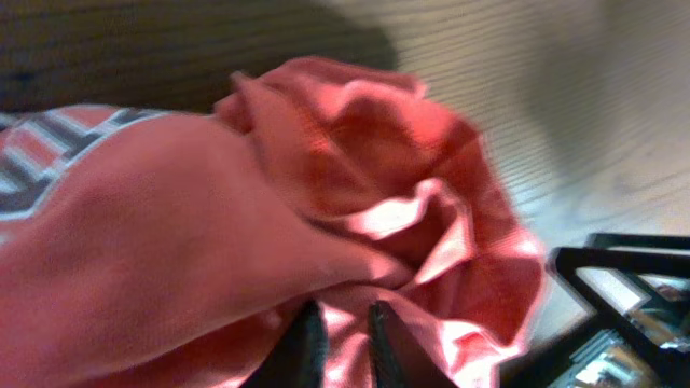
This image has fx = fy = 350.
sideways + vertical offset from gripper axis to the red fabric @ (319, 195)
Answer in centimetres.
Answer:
left: 0.7 / up: 2.9
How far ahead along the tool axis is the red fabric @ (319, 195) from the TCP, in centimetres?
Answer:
1.7
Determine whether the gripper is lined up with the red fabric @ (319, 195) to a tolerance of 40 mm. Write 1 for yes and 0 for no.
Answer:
1
